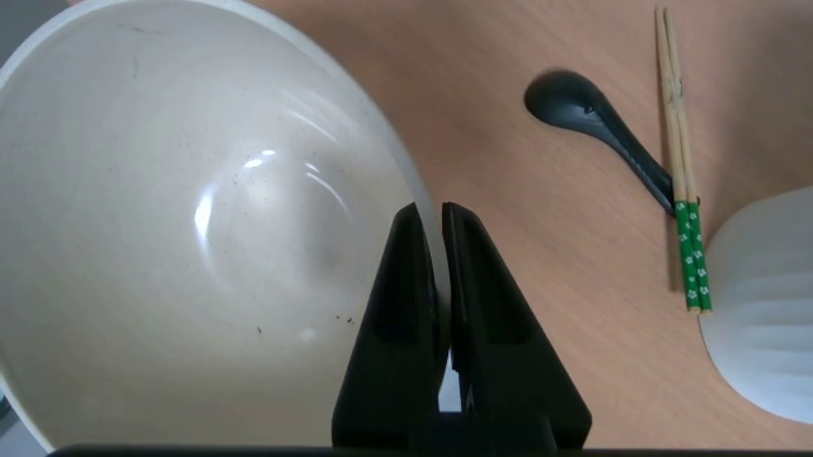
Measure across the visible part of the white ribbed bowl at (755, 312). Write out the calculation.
Physical span ≈ 12.8 cm
Edges: (755, 202), (755, 404)
Apparent span = 404 − 202 = 202 px
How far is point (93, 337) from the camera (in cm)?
14.5
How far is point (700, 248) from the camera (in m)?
0.261
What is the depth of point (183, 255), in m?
0.164
